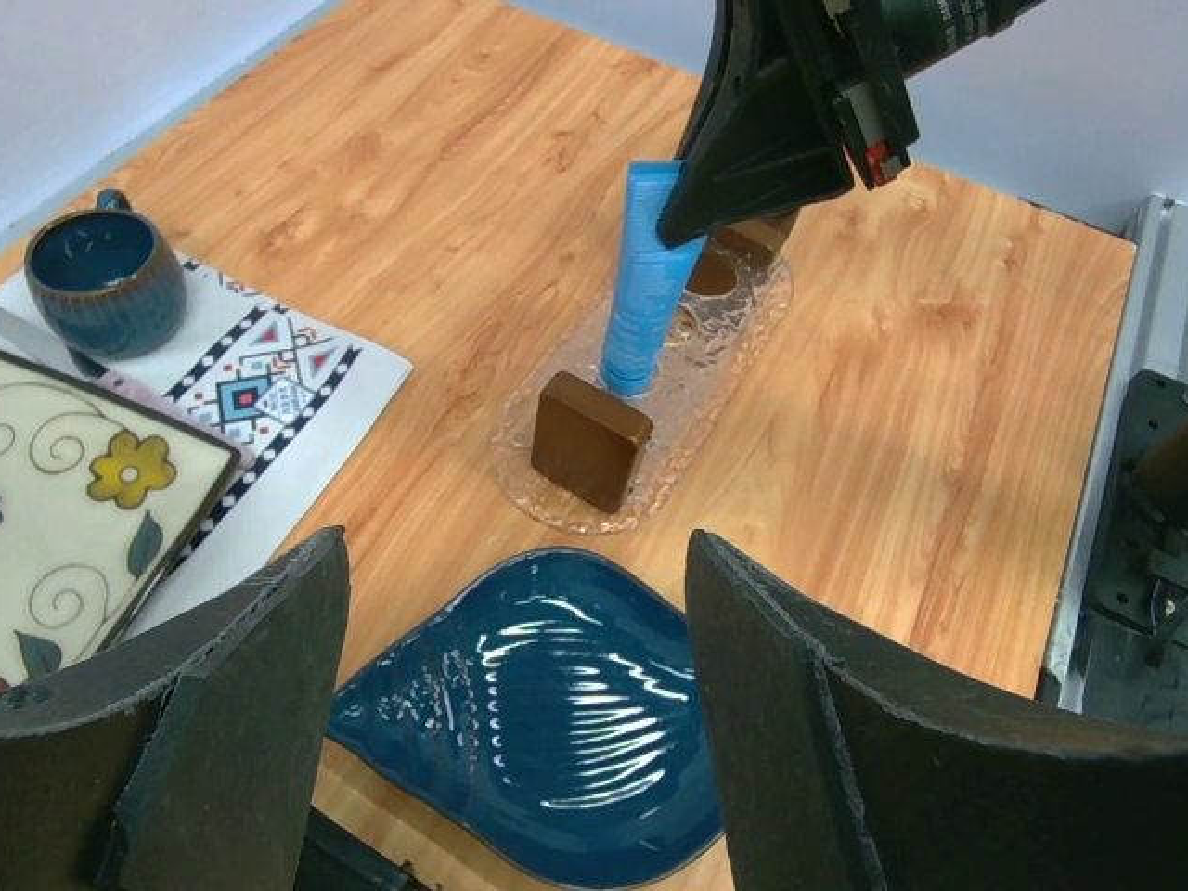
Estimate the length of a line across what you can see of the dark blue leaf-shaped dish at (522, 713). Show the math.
Actual size ~ 14.5 cm
Opposite edges: (479, 836), (647, 586)
Apparent size = sqrt((647 - 479)**2 + (836 - 586)**2) = 301 px
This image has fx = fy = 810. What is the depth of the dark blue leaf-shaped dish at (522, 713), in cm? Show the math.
Distance = focal length * actual size / apparent size = 810 * 14.5 / 301 = 39.0 cm
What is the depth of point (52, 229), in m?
0.483
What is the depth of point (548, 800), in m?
0.365
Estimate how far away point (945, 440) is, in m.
0.515
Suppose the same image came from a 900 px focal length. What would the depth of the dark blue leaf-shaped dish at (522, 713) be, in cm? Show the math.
Distance = focal length * actual size / apparent size = 900 * 14.5 / 301 = 43.4 cm
